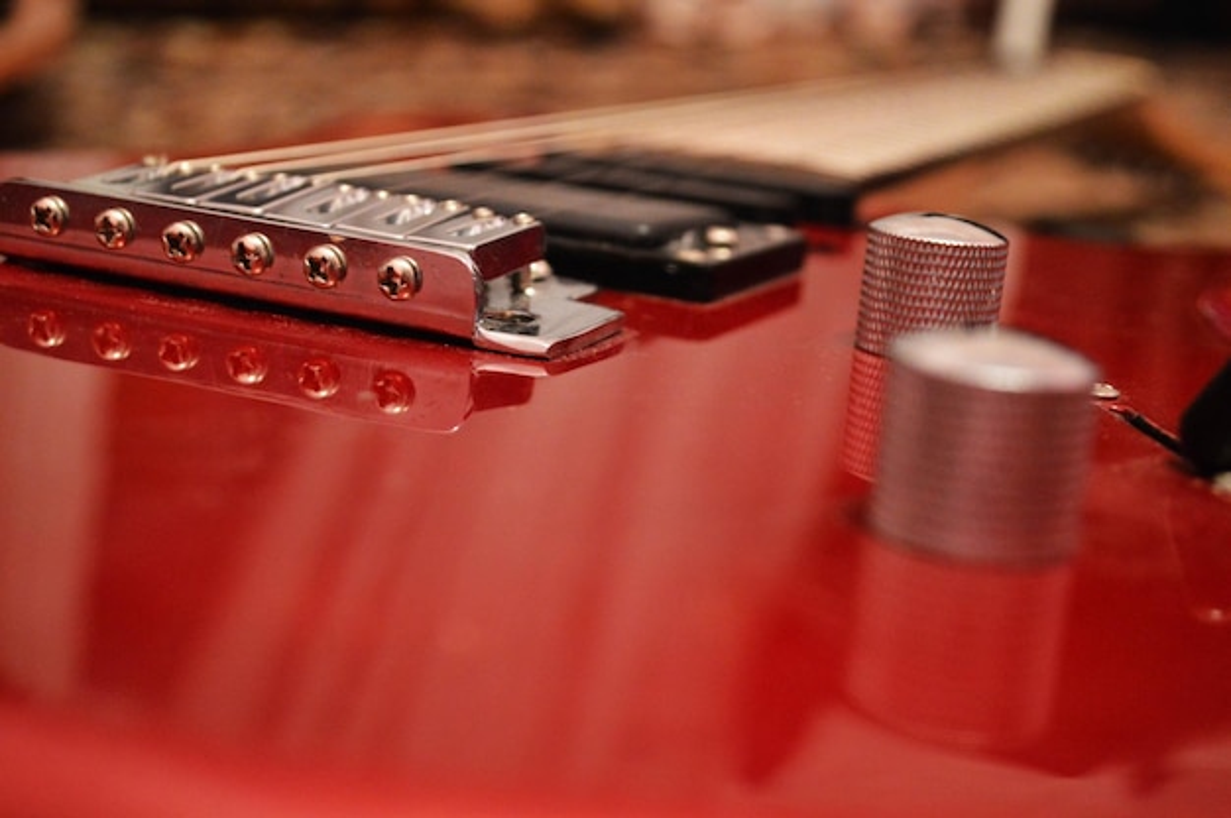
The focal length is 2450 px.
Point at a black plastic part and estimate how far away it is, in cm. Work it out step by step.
Location: (624, 233)
Edges: (356, 181), (797, 268)
Size in pixels = √((797 - 356)² + (268 - 181)²) = 449 px
Physical size ≈ 7.0 cm
Depth = focal length · physical size / size in pixels = 2450 · 7.0 / 449 = 38.2 cm
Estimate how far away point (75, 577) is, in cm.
25.5
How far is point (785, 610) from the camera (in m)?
0.262
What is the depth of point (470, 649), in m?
0.249
